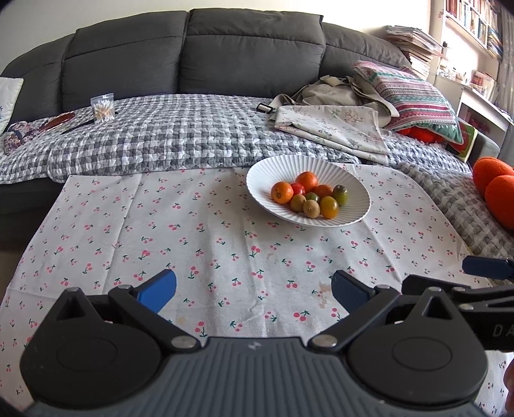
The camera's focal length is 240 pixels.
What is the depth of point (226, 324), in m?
0.24
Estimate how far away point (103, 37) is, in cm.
68.0
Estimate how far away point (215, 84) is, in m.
0.83
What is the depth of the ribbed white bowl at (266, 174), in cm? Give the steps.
Physical size ~ 21.3 cm
Edges: (246, 174), (369, 209)
Apparent size = sqrt((369 - 246)**2 + (209 - 174)**2) = 128 px
Depth = focal length * physical size / apparent size = 240 * 21.3 / 128 = 39.9 cm
